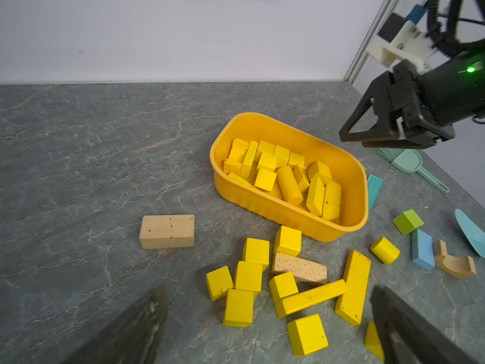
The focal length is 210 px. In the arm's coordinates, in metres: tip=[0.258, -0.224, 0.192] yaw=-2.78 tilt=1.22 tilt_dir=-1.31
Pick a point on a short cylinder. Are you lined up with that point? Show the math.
Short cylinder: pixel (385, 250)
Where the gripper would land if it went straight down: (220, 347)
Gap right in the image: about 0.229 m
Gap up in the image: about 0.112 m
Image right, in the arm's axes = (cos(yaw), sin(yaw)) = (cos(-2.78), sin(-2.78)) = (-0.935, -0.354)
Image up, in the arm's axes = (-sin(yaw), cos(yaw)) = (0.354, -0.935)
Move = gap right * image right + gap up * image up = 0.229 * (-0.935, -0.354) + 0.112 * (0.354, -0.935) = (-0.174, -0.186) m
Target = tip + move = (0.258, -0.224) + (-0.174, -0.186) = (0.084, -0.410) m
Distance to move = sqrt((-0.174)^2 + (-0.186)^2) = 0.255 m
Lined up (within 0.02 m)? 0.255 >= 0.02, so no
